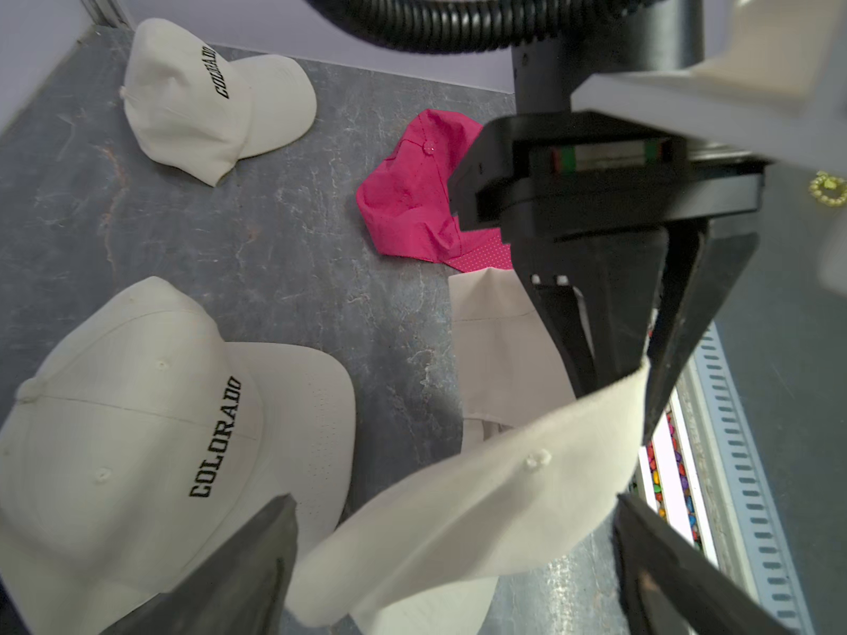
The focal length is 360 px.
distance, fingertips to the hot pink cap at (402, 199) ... 0.364 m
